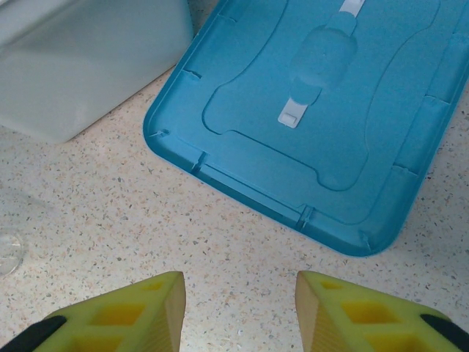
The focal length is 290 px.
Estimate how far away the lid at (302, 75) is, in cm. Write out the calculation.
Real size ≈ 25.2 cm
Endpoints: (203, 26), (439, 144)
Apparent size = √((439 - 203)² + (144 - 26)²) = 264 px
Depth = focal length · real size / apparent size = 290 · 25.2 / 264 = 27.7 cm
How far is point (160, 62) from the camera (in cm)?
26.6
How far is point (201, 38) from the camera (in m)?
0.30
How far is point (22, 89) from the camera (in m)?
0.19
